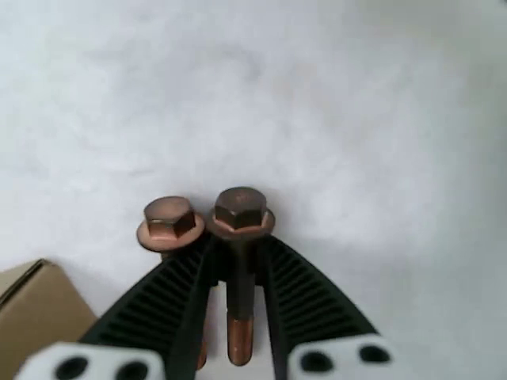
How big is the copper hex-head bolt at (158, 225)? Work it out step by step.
Physical size ≈ 1.9 cm
Opposite edges: (137, 233), (197, 213)
Apparent size = √((197 − 137)² + (233 − 213)²) = 63 px
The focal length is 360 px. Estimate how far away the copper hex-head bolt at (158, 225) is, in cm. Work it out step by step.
Depth = focal length × physical size / apparent size = 360 × 1.9 / 63 = 10.9 cm
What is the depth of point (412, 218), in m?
0.123
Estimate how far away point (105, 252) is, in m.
0.135
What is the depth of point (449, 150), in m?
0.113
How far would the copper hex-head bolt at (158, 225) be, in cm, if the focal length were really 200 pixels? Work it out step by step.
Depth = focal length × physical size / apparent size = 200 × 1.9 / 63 = 6.0 cm
